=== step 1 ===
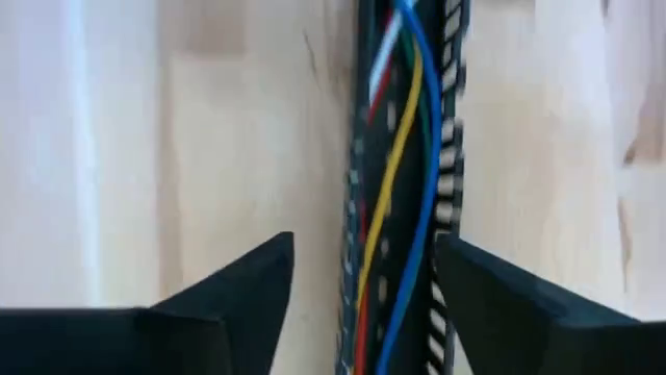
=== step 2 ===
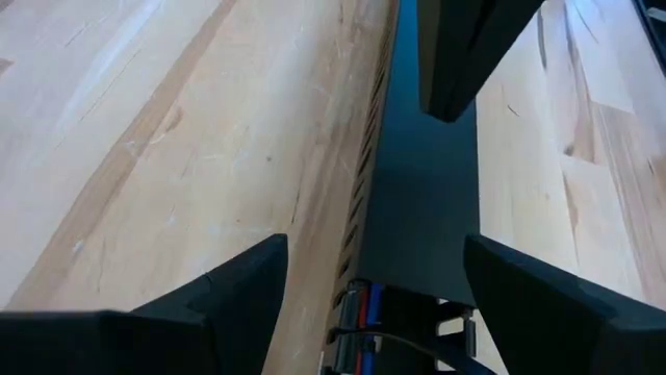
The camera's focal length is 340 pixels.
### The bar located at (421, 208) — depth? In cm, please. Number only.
14.1

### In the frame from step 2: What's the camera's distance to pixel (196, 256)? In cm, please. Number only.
15.6

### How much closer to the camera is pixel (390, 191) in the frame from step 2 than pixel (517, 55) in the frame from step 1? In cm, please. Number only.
6.7

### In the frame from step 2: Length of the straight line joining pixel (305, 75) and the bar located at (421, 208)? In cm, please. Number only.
14.2

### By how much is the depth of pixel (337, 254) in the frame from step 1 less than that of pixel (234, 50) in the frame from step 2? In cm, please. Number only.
4.1

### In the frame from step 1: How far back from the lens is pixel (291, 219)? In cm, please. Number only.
18.9

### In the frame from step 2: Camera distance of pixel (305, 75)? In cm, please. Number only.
23.6

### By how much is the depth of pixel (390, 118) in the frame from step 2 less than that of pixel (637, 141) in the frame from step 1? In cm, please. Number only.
4.9

